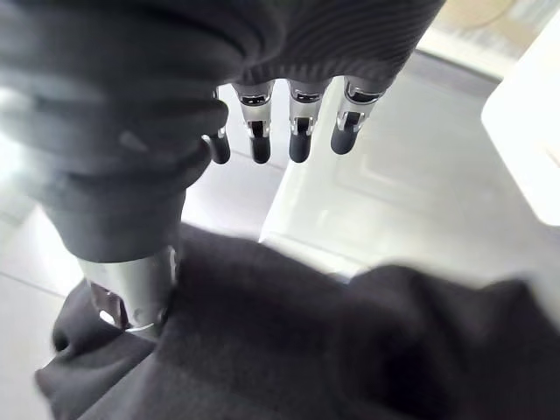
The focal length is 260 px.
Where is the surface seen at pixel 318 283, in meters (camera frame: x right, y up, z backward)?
(0.021, -0.029, -0.121)

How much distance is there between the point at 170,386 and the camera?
2.95 inches

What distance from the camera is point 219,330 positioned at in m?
0.089

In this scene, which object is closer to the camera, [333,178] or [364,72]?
[364,72]

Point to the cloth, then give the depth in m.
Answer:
(306,332), 0.095 m

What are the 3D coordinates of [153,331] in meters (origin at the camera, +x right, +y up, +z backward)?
(-0.040, -0.038, -0.089)

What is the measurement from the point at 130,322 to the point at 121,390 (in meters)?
0.023

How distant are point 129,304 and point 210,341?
28mm

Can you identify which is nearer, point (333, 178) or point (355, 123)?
point (355, 123)

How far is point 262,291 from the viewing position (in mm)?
104

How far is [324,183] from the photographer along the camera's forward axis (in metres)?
0.447

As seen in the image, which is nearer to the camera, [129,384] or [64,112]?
[64,112]

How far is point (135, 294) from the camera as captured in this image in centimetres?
7.8

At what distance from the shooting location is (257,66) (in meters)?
0.062

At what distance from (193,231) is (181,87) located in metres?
0.078

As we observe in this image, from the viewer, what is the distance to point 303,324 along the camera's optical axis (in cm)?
9.7

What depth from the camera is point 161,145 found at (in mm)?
53
